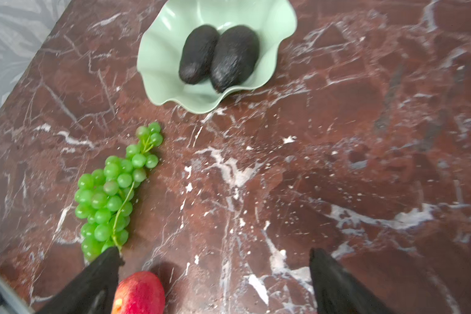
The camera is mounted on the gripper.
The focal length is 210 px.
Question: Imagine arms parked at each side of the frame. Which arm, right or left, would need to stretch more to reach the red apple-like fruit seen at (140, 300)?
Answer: right

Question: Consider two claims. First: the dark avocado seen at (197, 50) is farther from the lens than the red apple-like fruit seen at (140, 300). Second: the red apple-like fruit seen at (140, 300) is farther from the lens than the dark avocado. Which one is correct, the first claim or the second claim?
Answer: the first claim

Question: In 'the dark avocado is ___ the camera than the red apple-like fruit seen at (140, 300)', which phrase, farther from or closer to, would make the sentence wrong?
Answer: closer to

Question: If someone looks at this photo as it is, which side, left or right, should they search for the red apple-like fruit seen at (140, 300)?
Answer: left

